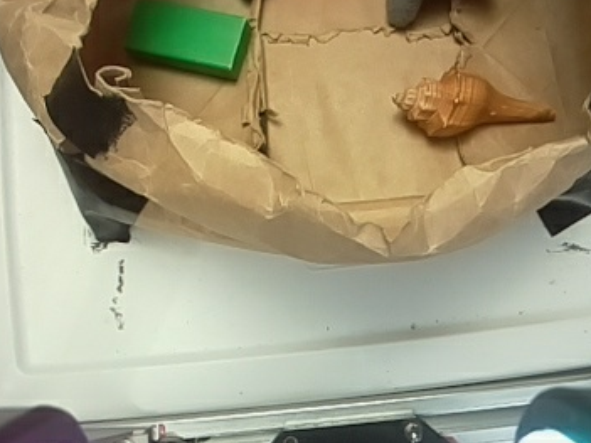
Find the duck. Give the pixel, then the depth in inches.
Duck not found
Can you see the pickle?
No
